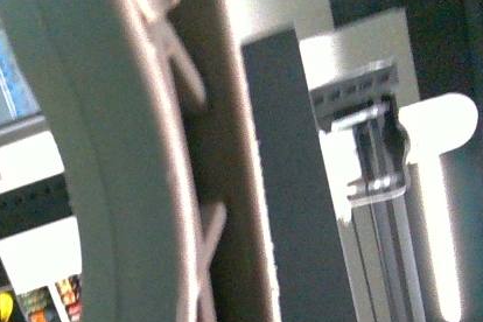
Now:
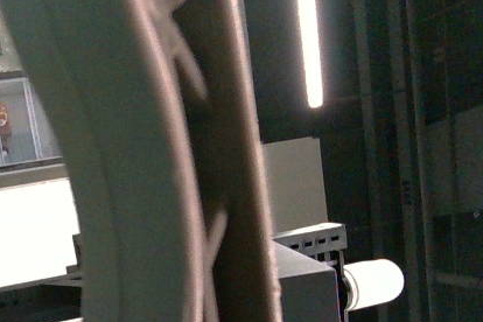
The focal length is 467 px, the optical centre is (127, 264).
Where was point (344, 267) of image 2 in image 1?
[400, 111]
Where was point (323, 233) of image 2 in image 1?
[369, 76]
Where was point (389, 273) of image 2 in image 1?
[457, 112]
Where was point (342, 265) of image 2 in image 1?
[394, 109]
